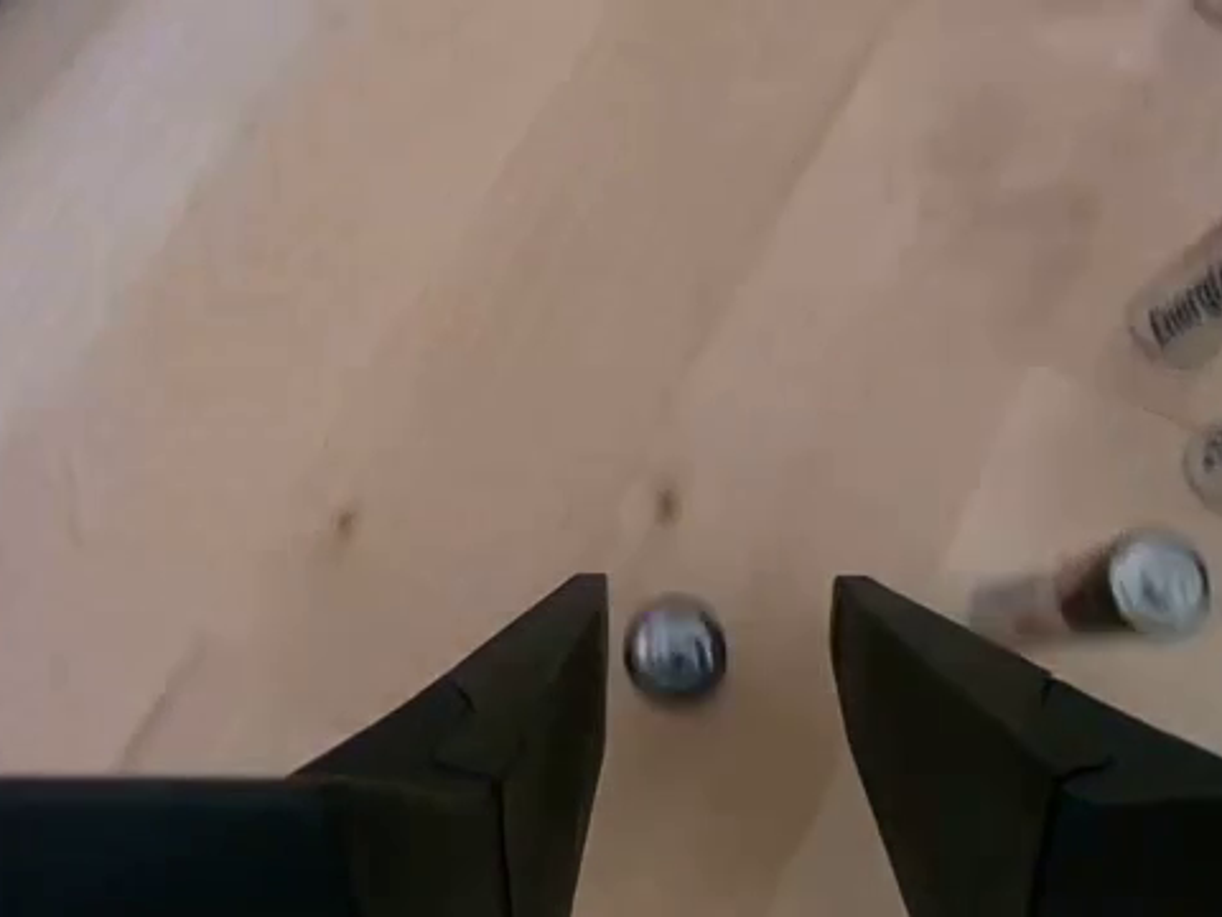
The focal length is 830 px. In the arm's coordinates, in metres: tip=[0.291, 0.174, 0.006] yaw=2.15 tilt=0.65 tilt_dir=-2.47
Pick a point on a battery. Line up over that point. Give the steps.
Battery: pixel (1029, 599)
Where the gripper would land: (735, 625)
Gap right in the image ≈ 0.044 m
Gap up in the image ≈ 0.003 m
Image right, in the arm's axes = (cos(yaw), sin(yaw)) = (cos(2.15), sin(2.15)) = (-0.547, 0.837)
Image up, in the arm's axes = (-sin(yaw), cos(yaw)) = (-0.837, -0.547)
Move = gap right × image right + gap up × image up = 0.044 × (-0.547, 0.837) + 0.003 × (-0.837, -0.547) = (-0.027, 0.035) m
Goal = tip + move = (0.291, 0.174) + (-0.027, 0.035) = (0.264, 0.209) m
Length of the move = √((-0.027)² + 0.035²) = 0.044 m
Lined up before moving (within 0.02 m)? 0.044 ≥ 0.02, so no
